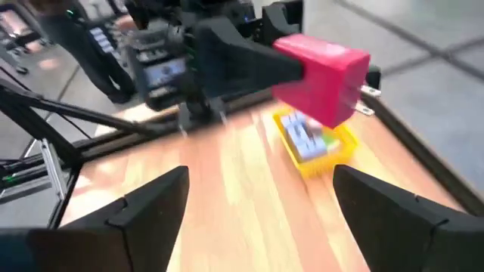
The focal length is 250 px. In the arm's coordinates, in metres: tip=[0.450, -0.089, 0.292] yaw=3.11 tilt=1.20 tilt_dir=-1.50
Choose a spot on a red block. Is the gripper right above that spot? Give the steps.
Red block: pixel (321, 75)
Going straight down, the gripper lands: below the picture
Gap right in the picture ~ 0.039 m
Gap up in the picture ~ 0.059 m
Picture right, in the arm's axes = (cos(yaw), sin(yaw)) = (cos(3.11), sin(3.11)) = (-1.000, 0.032)
Picture up, in the arm's axes = (-sin(yaw), cos(yaw)) = (-0.032, -1.000)
Move = gap right * picture right + gap up * picture up = 0.039 * (-1.000, 0.032) + 0.059 * (-0.032, -1.000) = (-0.041, -0.058) m
Goal = tip + move = (0.450, -0.089) + (-0.041, -0.058) = (0.409, -0.147) m
Length of the move = sqrt((-0.041)**2 + (-0.058)**2) = 0.071 m
Lined up (within 0.02 m)? 0.071 >= 0.02, so no
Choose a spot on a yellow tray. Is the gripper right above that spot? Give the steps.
Yellow tray: pixel (314, 143)
Going straight down, the gripper lands: below the picture
Gap right in the picture ~ 0.055 m
Gap up in the picture ~ 0.235 m
Picture right, in the arm's axes = (cos(yaw), sin(yaw)) = (cos(3.11), sin(3.11)) = (-1.000, 0.032)
Picture up, in the arm's axes = (-sin(yaw), cos(yaw)) = (-0.032, -1.000)
Move = gap right * picture right + gap up * picture up = 0.055 * (-1.000, 0.032) + 0.235 * (-0.032, -1.000) = (-0.063, -0.233) m
Goal = tip + move = (0.450, -0.089) + (-0.063, -0.233) = (0.387, -0.322) m
Length of the move = sqrt((-0.063)**2 + (-0.233)**2) = 0.241 m
Lined up (within 0.02 m)? 0.241 >= 0.02, so no
